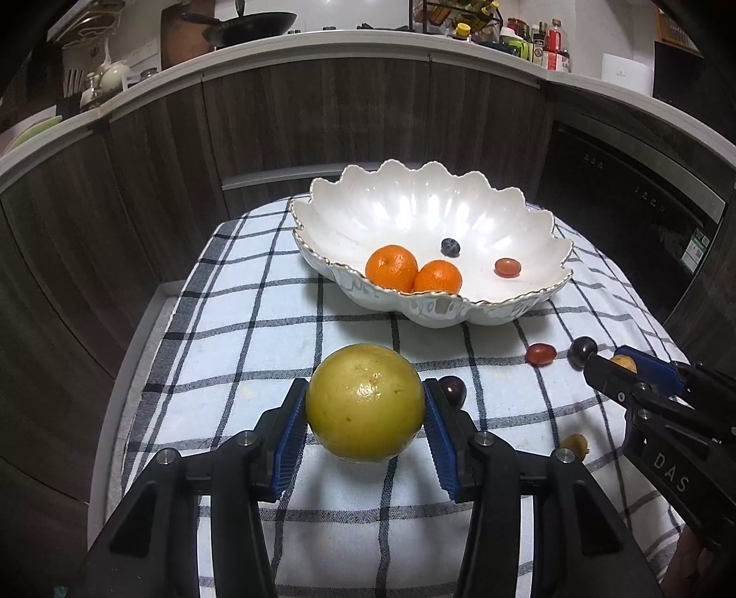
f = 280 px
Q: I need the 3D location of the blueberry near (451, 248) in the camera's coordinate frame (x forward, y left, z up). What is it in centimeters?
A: [28.8, -9.3, 6.9]
